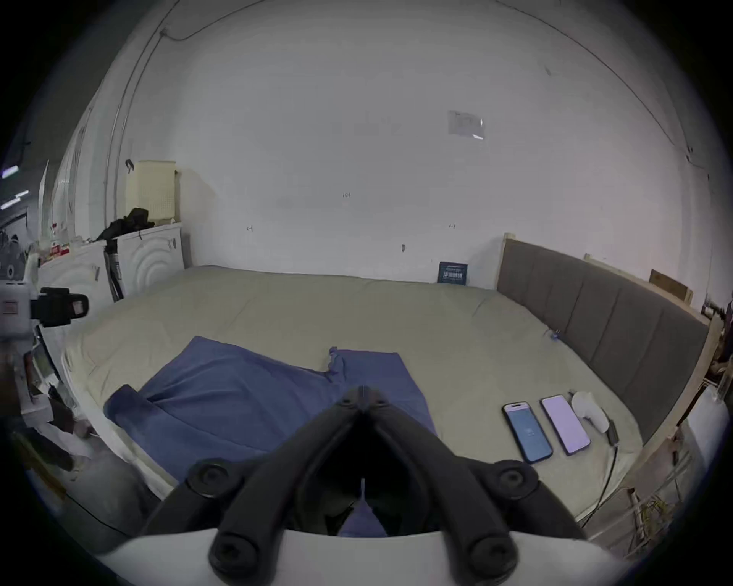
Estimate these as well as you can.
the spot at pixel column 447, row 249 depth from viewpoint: 118 cm
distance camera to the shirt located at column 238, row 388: 38 cm
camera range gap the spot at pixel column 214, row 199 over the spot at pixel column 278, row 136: 16 cm
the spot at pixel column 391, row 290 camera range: 104 cm
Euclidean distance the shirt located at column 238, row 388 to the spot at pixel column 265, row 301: 48 cm
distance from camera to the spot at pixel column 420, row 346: 58 cm
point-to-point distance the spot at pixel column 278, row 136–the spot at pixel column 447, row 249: 123 cm
